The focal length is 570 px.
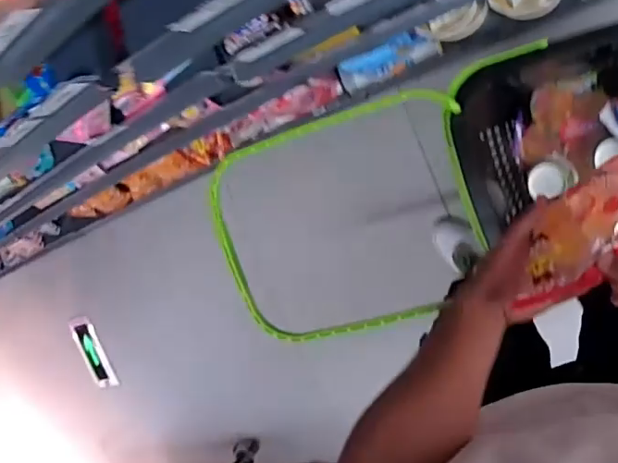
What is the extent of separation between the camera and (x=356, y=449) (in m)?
0.436

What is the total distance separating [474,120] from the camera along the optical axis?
0.891 metres

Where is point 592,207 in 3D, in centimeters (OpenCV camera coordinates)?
(25.4, -1.7, 47.3)

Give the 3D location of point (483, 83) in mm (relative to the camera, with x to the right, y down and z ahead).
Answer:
(286, -245, 890)

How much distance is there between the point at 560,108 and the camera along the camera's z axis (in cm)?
102.8

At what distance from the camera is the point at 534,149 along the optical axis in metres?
1.062

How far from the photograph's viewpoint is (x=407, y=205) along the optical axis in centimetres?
129.0

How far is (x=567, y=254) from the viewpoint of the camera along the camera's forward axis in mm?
530

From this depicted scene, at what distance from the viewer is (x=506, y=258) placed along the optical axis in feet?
1.835

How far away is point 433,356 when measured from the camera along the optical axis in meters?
0.508

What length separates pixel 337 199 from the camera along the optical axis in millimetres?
1242
